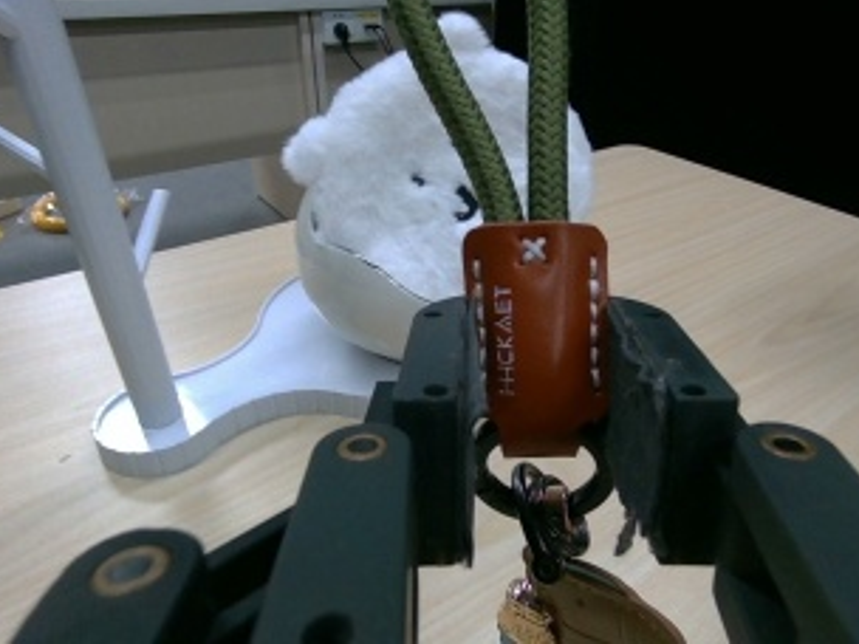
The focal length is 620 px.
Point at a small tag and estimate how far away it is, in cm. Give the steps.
Location: (532, 261)
Edge pixels: (535, 224), (535, 456)
Apparent span = 456 - 224 = 232 px
Physical span ≈ 3.7 cm
Depth = focal length * physical span / apparent span = 620 * 3.7 / 232 = 9.9 cm
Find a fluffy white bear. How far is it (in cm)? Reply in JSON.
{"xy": [391, 207], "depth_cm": 30.0}
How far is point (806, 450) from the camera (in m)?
0.069
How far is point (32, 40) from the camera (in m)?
0.199
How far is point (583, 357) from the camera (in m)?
0.098
